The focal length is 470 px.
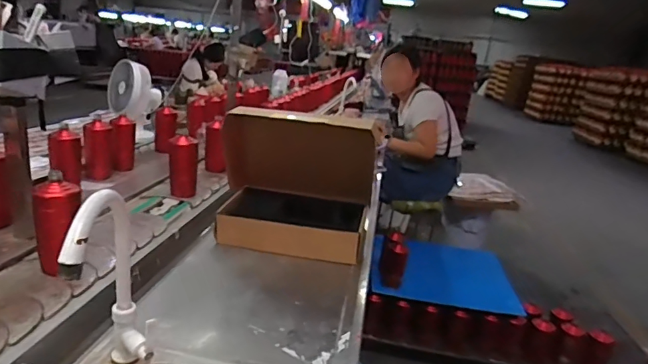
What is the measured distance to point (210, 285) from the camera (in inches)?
36.74

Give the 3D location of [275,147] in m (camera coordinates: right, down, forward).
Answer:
(-0.125, -0.084, 1.181)

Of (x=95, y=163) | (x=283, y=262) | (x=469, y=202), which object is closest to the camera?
(x=283, y=262)

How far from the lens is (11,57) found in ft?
2.563

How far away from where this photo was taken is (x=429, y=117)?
230.3 centimetres

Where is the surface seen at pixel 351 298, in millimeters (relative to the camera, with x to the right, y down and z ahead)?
(54, 236, 930)

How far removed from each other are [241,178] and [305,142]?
24.2 centimetres

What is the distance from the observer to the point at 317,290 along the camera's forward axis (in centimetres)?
95.0

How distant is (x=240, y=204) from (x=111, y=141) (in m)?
0.528

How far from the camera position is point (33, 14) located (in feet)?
2.695

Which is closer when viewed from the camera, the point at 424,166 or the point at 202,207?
the point at 202,207

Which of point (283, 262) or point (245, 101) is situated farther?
point (245, 101)

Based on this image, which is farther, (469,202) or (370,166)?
(469,202)

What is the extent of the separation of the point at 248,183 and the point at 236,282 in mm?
384

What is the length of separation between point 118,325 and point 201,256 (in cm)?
38.5

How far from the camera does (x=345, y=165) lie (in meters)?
1.143

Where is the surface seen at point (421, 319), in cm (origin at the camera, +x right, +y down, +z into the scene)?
(36.8, 52.5, 176.4)

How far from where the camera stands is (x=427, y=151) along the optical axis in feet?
7.685

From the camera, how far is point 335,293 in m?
0.943

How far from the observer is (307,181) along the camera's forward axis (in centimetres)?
122.6

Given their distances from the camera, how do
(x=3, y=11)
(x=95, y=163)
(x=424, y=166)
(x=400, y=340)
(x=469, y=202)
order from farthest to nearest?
(x=469, y=202) > (x=424, y=166) > (x=400, y=340) > (x=95, y=163) > (x=3, y=11)

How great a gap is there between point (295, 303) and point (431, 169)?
162.5 centimetres

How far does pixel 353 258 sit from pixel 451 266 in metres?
1.072
